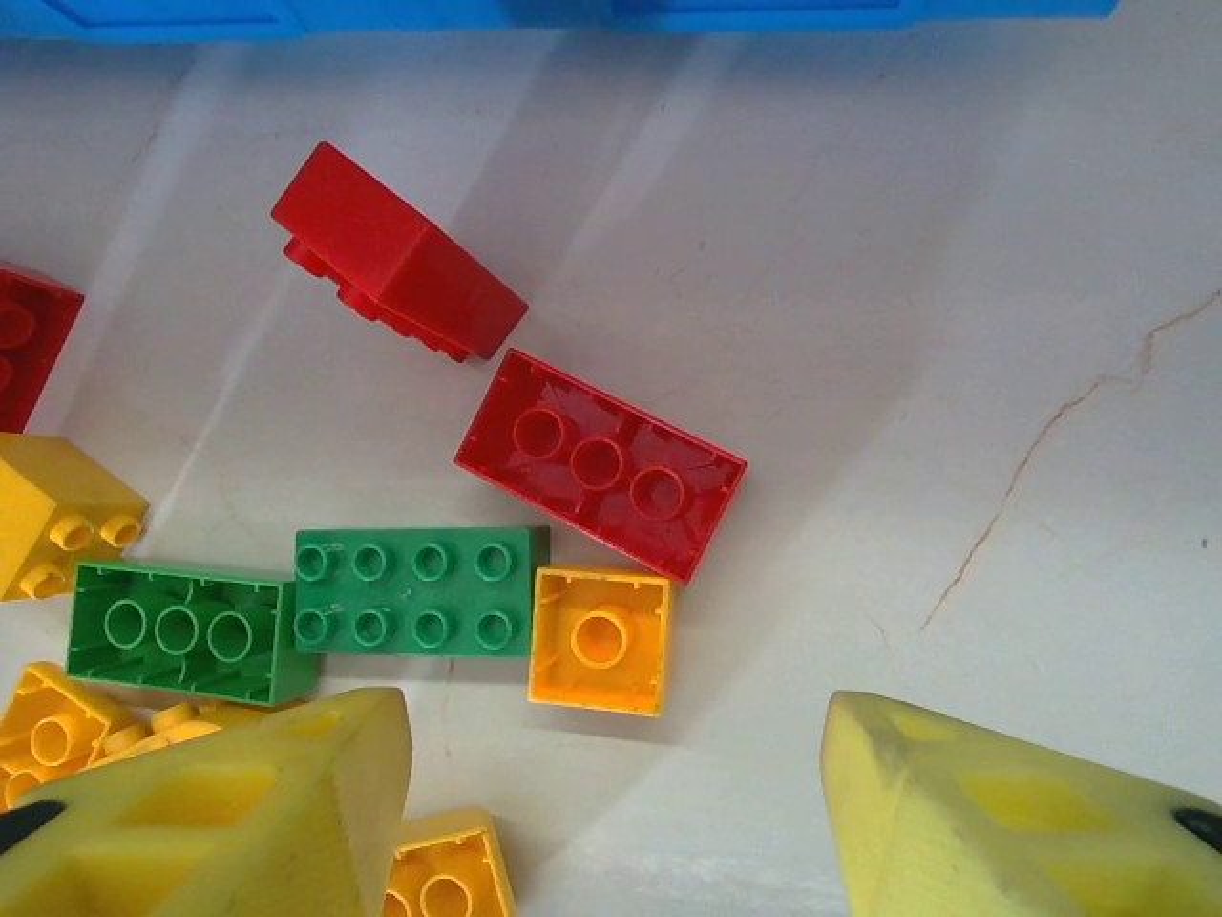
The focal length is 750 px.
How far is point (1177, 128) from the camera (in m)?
0.178
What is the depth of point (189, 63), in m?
0.232
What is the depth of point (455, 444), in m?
0.207
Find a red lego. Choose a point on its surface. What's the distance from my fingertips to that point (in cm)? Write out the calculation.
Where the fingertips would meet: at (618, 727), depth ~ 9.4 cm
Red lego: at (642, 486), depth ~ 17.7 cm
Forward = object depth - fingertip depth = 17.7 - 9.4 = 8.3 cm
Right of the fingertips ~ 0.7 cm
Down from the fingertips ~ -2.7 cm
Total distance = sqrt(forward**2 + right**2 + down**2) = sqrt(8.3**2 + 0.7**2 + (-2.7)**2) = 8.8 cm
